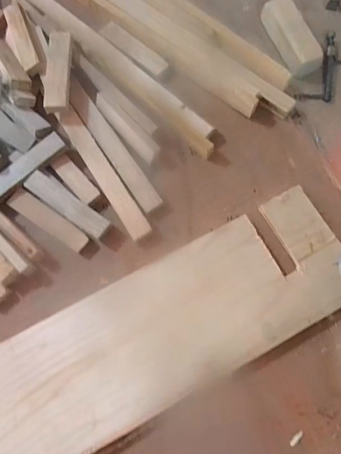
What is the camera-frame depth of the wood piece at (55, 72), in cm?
58.3
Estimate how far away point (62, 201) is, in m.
0.537
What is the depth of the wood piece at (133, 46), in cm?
64.6
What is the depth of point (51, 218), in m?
0.546
